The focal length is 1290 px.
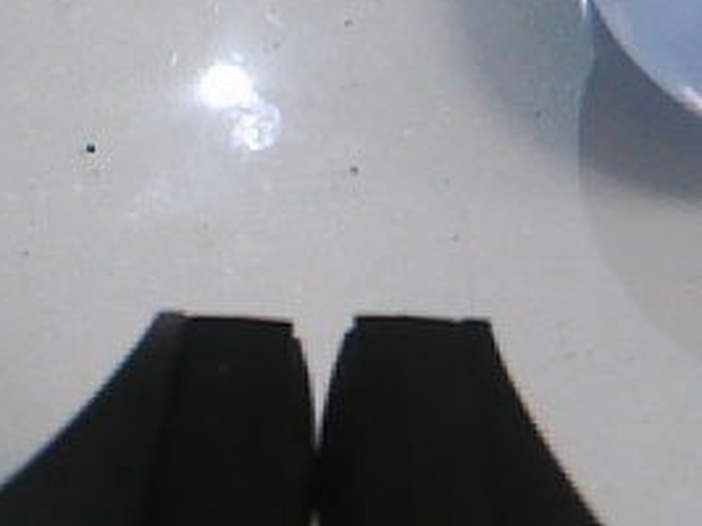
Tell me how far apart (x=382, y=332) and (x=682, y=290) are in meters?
0.27

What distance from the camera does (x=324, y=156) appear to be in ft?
1.24

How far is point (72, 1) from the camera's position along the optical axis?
1.309 ft

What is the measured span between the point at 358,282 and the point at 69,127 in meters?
0.10

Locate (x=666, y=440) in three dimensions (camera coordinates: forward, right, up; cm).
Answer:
(34.8, 8.3, -4.6)

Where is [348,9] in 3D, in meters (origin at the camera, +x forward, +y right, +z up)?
(0.400, -0.001, 0.080)

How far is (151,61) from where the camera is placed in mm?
391

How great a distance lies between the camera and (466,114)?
1.268 ft

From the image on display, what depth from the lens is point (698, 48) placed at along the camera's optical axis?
39.4 centimetres

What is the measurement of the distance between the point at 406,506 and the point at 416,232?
11.09 inches

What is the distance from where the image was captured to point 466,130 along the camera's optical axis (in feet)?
1.26

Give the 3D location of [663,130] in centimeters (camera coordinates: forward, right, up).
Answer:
(35.0, 8.5, 3.6)

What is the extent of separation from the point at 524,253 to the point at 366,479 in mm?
280

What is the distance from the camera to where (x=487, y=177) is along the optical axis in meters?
0.38

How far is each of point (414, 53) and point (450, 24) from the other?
0.053 ft

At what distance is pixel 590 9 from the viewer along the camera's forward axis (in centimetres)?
34.5

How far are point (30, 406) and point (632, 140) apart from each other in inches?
7.40

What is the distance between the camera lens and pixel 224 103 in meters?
0.39
